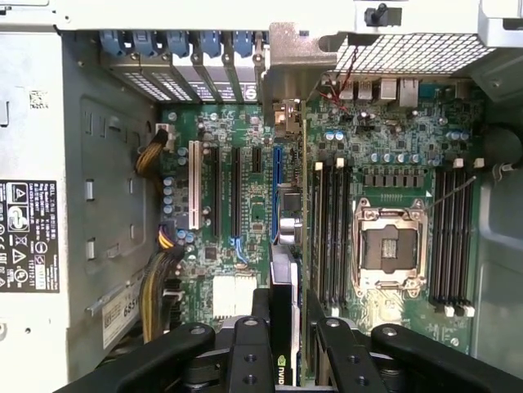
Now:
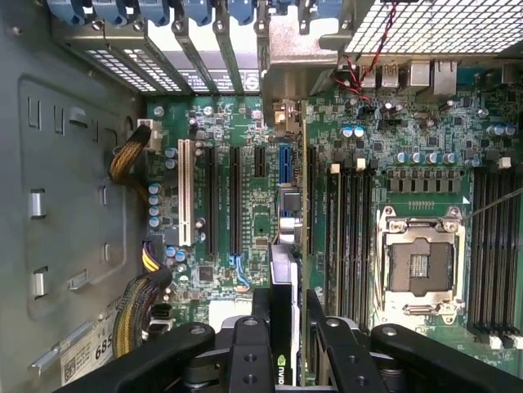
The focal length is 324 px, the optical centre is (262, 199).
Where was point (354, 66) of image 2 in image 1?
[334, 82]
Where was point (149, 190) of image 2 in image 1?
[164, 182]
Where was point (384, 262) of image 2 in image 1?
[360, 245]
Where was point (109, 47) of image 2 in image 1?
[142, 71]
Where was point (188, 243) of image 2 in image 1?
[196, 227]
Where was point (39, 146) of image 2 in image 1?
[91, 147]
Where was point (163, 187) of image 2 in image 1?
[176, 180]
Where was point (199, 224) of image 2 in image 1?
[206, 212]
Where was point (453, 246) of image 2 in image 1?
[417, 231]
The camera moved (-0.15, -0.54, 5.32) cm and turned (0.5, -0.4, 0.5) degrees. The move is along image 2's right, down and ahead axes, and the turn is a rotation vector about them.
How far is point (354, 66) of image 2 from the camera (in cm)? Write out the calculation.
Same point in image 1: (334, 82)
Lens distortion: small
Corrected for the turn = (334, 82) rotated by (-0.5, 0.4, -0.5) degrees = (335, 84)
Disparity in x = 335 - 354 = -19 px
Pixels from centre = 335 - 262 = 73 px
Depth = (focal length * move right - pixels from centre * move ahead) / disparity = (324 * (-0.15) - 73 * 5.32) / (-19) = (-48.6 - 388.36) / (-19) = -436.96 / (-19) = 23.0 cm
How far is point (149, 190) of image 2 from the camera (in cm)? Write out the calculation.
Same point in image 1: (164, 182)
Lens distortion: small
Corrected for the turn = (164, 182) rotated by (-0.5, 0.4, -0.5) degrees = (166, 186)
Disparity in x = 166 - 149 = 17 px
Pixels from centre = 166 - 262 = -96 px
Depth = (focal length * move right - pixels from centre * move ahead) / disparity = (324 * (-0.15) - (-96) * 5.32) / 17 = (-48.6 - (-510.72)) / 17 = 462.12 / 17 = 27.2 cm
